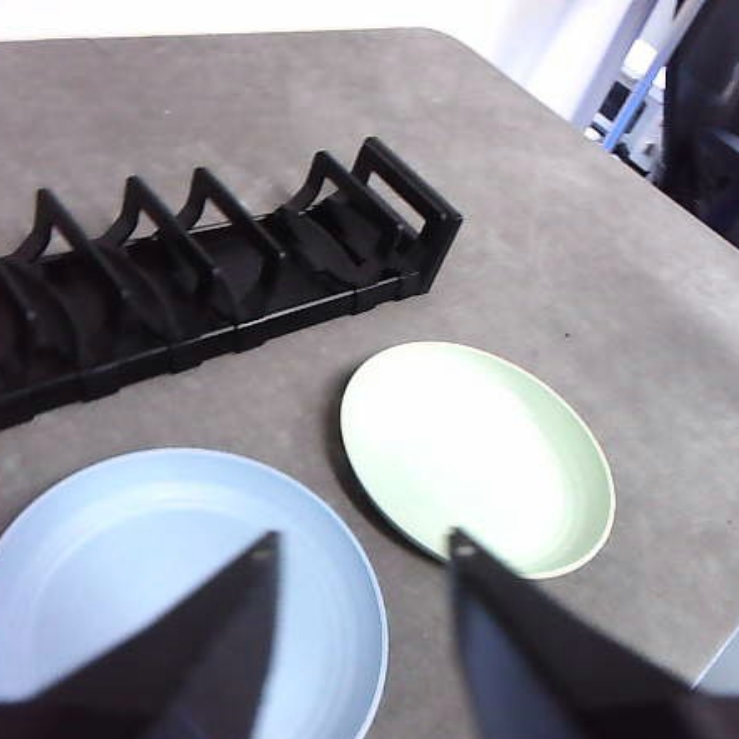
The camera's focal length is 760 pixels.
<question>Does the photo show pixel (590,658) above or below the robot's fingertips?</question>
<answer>Below</answer>
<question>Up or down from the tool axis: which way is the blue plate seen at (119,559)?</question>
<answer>Down</answer>
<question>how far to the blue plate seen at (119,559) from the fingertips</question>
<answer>Approximately 0.312 m</answer>
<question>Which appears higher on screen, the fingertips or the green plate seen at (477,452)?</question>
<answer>The green plate seen at (477,452)</answer>
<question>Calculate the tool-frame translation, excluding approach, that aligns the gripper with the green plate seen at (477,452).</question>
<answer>Right by 0.080 m, down by 0.153 m</answer>
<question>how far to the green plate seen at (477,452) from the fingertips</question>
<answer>Approximately 0.427 m</answer>
